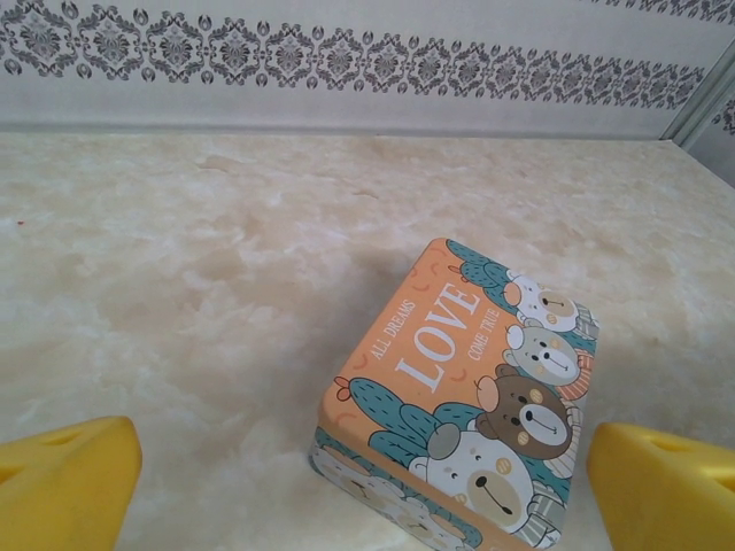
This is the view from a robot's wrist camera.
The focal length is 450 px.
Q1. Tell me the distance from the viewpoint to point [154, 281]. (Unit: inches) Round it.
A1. Approximately 14in.

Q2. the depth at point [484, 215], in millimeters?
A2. Approximately 495mm.

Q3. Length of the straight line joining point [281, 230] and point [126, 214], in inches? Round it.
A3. Approximately 5in.

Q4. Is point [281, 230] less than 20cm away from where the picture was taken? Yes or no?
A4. No.

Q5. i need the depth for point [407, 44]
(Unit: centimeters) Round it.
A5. Approximately 54cm.

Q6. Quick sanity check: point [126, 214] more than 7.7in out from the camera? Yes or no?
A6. Yes.

